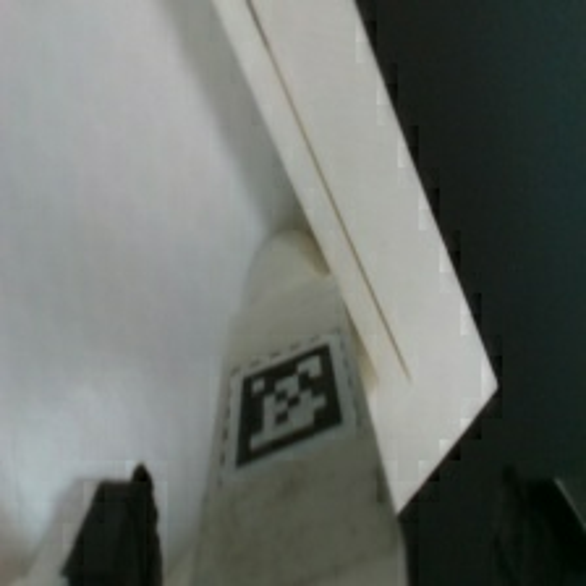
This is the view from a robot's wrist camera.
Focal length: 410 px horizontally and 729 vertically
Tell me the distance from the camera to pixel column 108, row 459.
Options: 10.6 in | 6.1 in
6.1 in
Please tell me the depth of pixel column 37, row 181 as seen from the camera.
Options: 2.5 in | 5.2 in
5.2 in
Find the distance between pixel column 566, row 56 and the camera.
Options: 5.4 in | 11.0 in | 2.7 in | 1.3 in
5.4 in
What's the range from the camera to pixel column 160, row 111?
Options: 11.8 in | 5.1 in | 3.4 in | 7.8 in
5.1 in
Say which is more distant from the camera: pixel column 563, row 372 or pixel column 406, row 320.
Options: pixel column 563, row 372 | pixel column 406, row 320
pixel column 563, row 372
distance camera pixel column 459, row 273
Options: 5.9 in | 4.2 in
5.9 in
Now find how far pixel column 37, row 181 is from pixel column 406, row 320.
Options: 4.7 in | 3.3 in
4.7 in
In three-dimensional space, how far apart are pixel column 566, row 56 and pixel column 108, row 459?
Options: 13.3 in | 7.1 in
7.1 in
